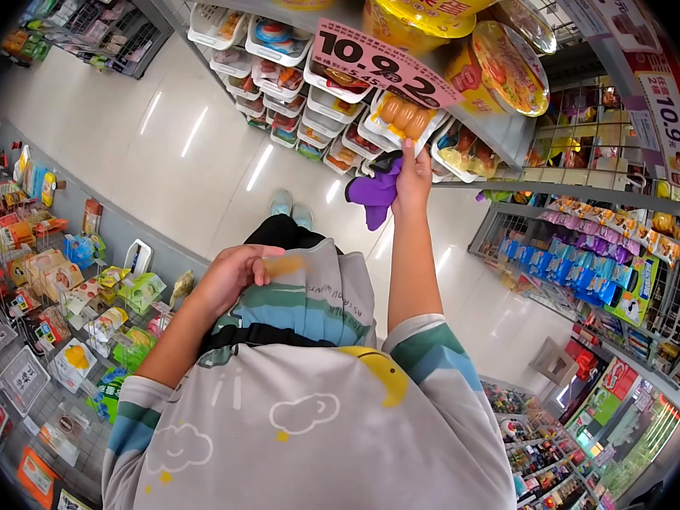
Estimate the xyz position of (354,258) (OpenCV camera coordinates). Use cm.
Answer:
(3.0, 0.7, 53.8)

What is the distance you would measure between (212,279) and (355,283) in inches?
9.58

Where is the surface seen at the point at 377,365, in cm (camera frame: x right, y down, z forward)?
(4.4, 13.0, 28.6)

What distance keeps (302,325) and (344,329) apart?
64 millimetres

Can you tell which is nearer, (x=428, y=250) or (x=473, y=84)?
(x=473, y=84)

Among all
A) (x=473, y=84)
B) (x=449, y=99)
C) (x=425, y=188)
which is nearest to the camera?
(x=473, y=84)

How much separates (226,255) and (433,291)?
32.2cm

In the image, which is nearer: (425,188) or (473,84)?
(473,84)

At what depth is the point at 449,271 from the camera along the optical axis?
1743 millimetres

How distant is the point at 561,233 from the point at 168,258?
200.2cm

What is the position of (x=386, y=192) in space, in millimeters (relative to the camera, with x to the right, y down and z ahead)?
(80, -107, 433)

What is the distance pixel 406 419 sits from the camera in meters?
0.215

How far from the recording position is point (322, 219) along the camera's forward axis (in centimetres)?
138.1

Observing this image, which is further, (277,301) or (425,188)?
(425,188)

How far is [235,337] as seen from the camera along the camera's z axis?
0.303 m

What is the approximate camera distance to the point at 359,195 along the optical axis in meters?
0.456

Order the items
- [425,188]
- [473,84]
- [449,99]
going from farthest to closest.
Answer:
[425,188], [449,99], [473,84]

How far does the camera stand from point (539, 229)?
45.01 inches

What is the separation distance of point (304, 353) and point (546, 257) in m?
1.169

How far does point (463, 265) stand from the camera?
1.641m

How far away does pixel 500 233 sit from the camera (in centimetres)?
141.4

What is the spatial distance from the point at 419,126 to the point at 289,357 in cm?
40.9

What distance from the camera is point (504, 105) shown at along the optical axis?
245mm
